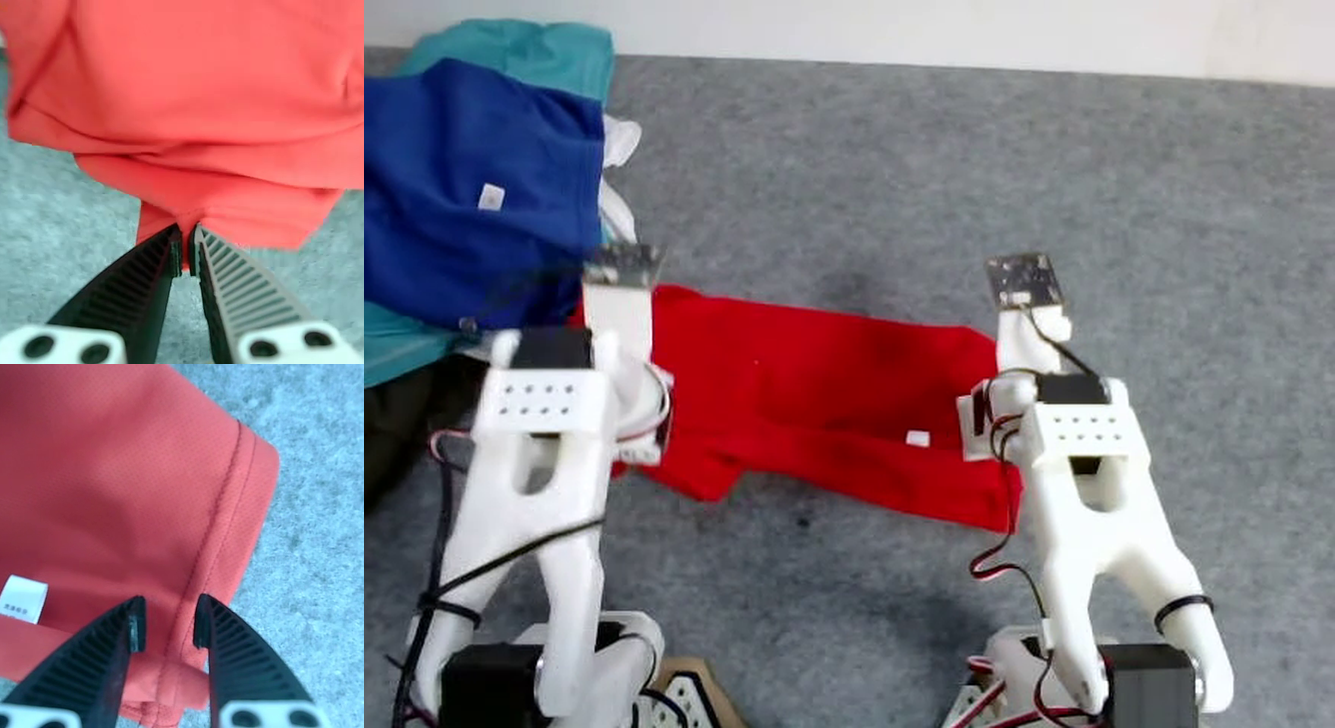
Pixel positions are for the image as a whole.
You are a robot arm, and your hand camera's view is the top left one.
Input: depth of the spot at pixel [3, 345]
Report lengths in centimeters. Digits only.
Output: 7.0
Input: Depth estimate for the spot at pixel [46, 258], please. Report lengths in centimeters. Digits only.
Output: 18.8
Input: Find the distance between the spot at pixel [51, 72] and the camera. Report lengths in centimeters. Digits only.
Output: 14.6
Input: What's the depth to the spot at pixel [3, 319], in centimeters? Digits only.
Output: 20.6
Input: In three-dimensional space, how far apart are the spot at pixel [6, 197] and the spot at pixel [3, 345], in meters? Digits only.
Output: 0.119
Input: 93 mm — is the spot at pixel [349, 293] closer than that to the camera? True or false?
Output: false
